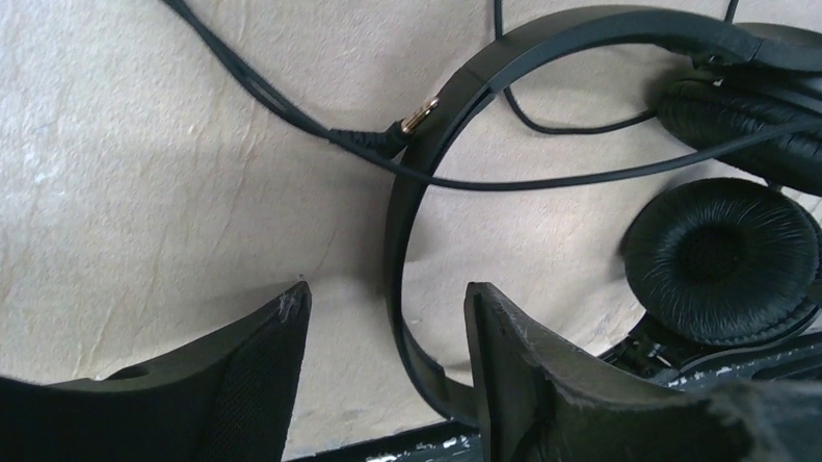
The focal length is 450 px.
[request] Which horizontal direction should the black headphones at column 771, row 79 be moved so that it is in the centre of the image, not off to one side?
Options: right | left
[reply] left
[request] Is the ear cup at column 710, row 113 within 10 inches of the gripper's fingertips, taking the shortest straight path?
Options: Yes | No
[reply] Yes
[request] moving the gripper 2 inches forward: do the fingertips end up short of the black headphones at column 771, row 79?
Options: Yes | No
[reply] No
